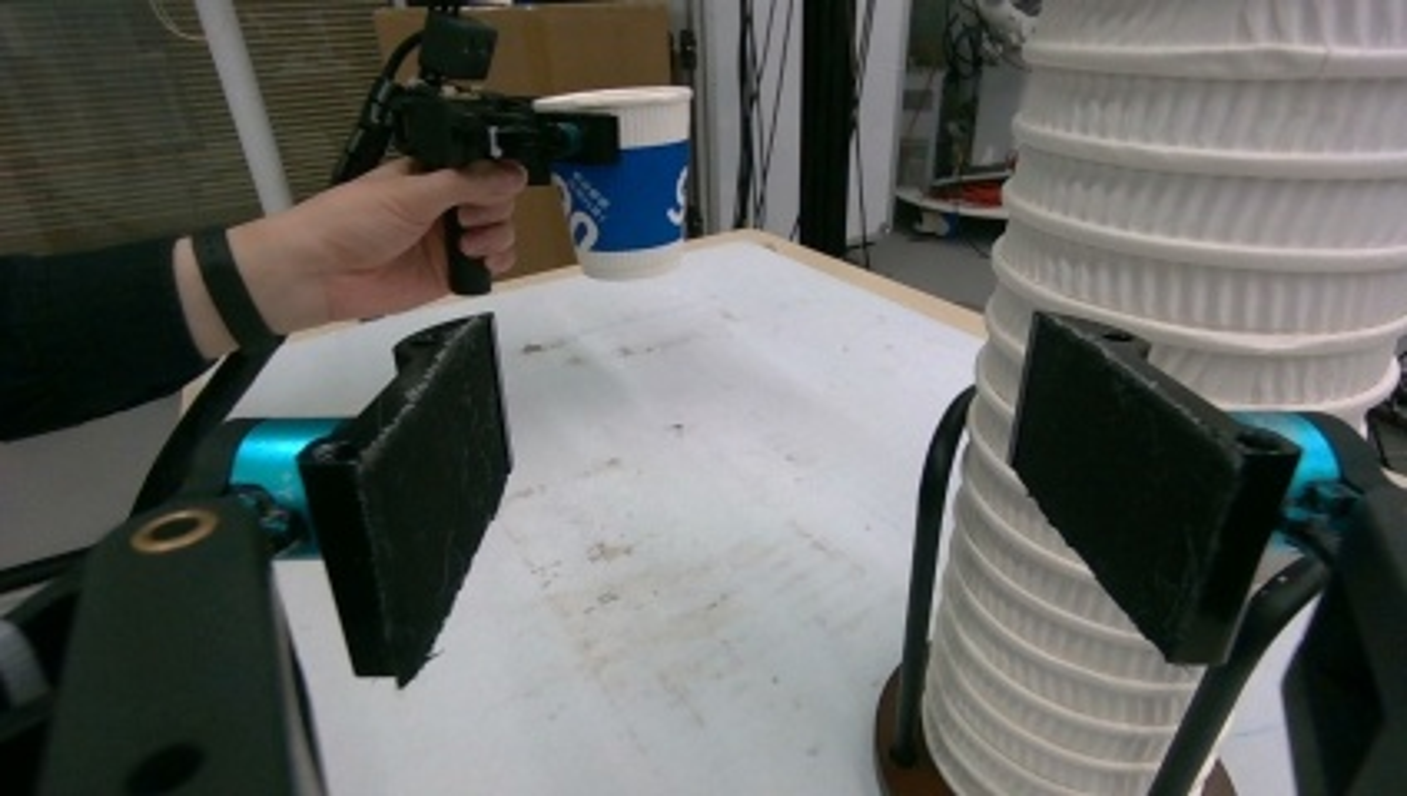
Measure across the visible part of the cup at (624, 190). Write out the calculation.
Actual size ≈ 9.1 cm
Endpoints: (612, 92), (635, 276)
Size in pixels = √((635 − 612)² + (276 − 92)²) = 185 px
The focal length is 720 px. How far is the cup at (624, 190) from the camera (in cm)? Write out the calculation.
Distance = focal length × actual size / size in pixels = 720 × 9.1 / 185 = 35.4 cm
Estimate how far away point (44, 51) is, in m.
1.847
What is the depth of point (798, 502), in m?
0.373
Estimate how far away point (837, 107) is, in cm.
152.1
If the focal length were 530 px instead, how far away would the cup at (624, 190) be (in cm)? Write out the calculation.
Distance = focal length × actual size / size in pixels = 530 × 9.1 / 185 = 26.1 cm
